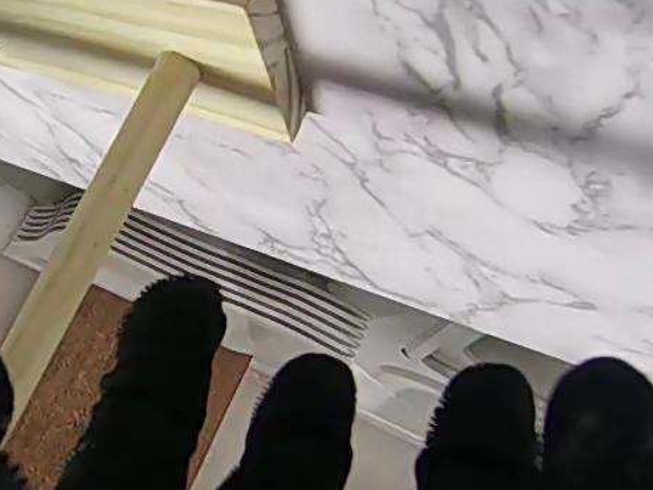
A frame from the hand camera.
Please give distance of point (46, 169) from point (385, 255). (in inches)
About 9.7 inches.
Please give distance of point (123, 49) from point (387, 62). (in inches)
About 3.5 inches.
Please give distance of point (25, 419) from point (625, 258). (in inches)
About 14.3 inches.
